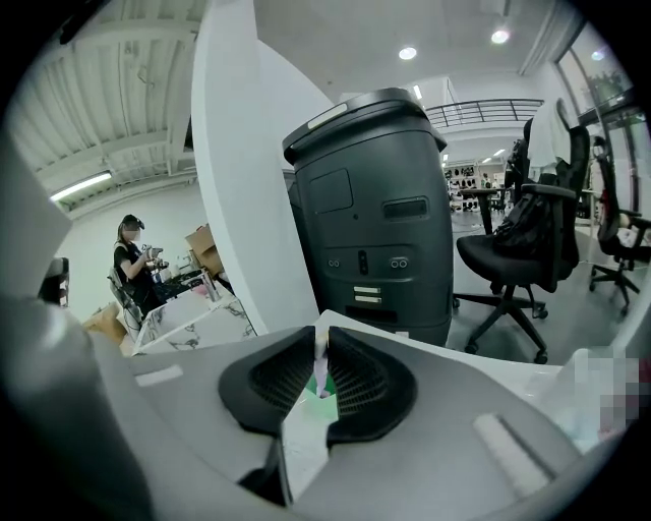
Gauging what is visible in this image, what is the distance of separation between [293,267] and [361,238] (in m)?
0.259

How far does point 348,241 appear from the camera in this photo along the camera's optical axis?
51.5 cm

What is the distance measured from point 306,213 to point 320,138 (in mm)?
267

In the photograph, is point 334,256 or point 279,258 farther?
point 334,256

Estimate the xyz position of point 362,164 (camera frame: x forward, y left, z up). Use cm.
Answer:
(40.1, -10.8, 26.2)

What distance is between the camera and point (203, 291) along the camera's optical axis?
743 mm

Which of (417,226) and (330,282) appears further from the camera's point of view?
(330,282)

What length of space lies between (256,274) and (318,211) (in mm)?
300

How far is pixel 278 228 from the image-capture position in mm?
495

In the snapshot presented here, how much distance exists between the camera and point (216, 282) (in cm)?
79.8

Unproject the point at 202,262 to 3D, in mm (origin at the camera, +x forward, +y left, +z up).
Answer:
(1242, 1165, -67)

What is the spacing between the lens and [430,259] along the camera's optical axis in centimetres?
40.3

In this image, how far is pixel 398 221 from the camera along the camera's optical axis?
0.409 meters

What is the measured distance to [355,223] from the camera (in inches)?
18.78

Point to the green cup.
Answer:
(322, 393)

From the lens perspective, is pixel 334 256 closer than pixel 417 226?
No

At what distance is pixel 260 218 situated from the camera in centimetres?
44.7

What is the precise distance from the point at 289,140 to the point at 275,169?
0.355ft

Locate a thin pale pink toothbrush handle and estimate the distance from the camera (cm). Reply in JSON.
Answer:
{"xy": [320, 360], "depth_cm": 10.1}
